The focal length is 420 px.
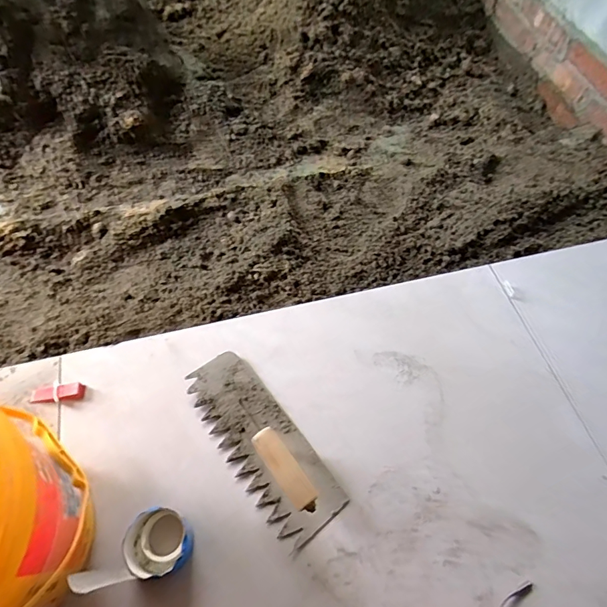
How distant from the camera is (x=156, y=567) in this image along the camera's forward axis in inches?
20.39

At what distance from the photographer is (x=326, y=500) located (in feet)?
1.88

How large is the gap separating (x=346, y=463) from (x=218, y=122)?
0.86 m

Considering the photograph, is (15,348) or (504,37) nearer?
(15,348)

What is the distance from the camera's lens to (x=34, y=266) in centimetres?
82.2

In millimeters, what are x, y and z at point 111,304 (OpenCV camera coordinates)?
(-331, 2, 722)

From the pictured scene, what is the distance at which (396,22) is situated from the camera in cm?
112.6

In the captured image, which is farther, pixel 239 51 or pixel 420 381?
pixel 239 51

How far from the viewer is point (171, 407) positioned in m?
0.62

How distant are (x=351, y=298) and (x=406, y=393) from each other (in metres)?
0.19

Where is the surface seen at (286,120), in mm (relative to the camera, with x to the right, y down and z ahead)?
(-43, -473, 1081)

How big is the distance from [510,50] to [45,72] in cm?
119.8

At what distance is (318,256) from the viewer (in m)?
0.79

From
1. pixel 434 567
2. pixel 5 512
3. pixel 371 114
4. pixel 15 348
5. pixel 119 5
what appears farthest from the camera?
pixel 371 114

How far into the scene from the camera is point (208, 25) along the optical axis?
1272mm

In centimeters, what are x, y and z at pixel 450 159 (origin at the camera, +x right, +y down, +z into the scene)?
(33.8, -33.1, 95.9)

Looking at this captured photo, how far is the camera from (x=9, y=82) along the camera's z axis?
0.90 metres

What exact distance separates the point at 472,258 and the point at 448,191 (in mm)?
197

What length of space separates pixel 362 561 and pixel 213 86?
1061 millimetres

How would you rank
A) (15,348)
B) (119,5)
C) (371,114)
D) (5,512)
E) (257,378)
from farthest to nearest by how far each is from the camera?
(371,114), (119,5), (15,348), (257,378), (5,512)

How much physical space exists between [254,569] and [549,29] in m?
1.30

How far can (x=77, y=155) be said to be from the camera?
37.32 inches

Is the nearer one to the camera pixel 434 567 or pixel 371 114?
pixel 434 567
